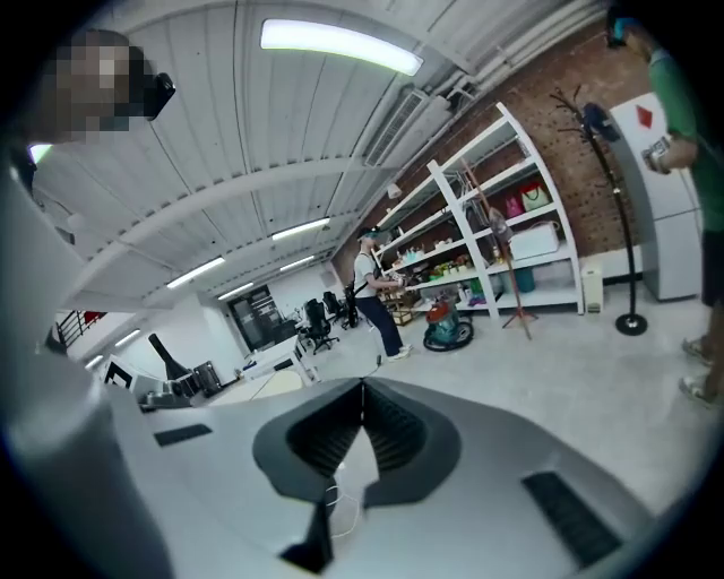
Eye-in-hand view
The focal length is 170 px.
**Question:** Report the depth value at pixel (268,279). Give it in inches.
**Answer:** Somewhere near 192.4 inches.

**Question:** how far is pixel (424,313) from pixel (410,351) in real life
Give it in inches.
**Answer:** They're about 45.6 inches apart.

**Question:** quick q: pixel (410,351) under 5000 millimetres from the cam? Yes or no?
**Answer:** Yes

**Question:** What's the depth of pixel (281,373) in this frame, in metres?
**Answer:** Somewhere near 1.003 metres.

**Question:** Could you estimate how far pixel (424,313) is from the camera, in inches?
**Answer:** 116.6 inches.

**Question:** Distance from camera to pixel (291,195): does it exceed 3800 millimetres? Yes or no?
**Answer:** No

